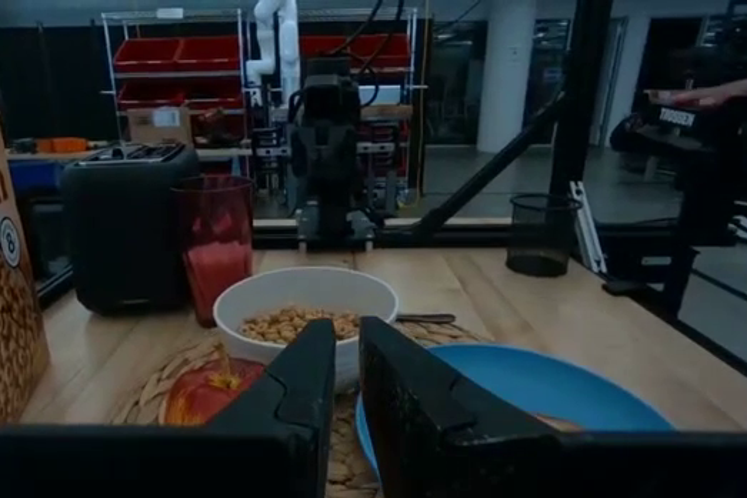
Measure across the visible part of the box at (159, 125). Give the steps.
True span ≈ 37.2 cm
Edges: (129, 125), (190, 125)
Apparent span = 190 − 129 = 61 px
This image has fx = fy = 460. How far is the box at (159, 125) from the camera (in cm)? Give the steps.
Depth = focal length × true span / apparent span = 460 × 37.2 / 61 = 280.5 cm
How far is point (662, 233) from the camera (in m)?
0.75
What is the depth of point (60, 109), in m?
4.29
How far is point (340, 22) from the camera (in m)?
4.41
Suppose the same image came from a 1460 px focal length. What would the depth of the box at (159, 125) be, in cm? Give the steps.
Depth = focal length × true span / apparent span = 1460 × 37.2 / 61 = 890.4 cm
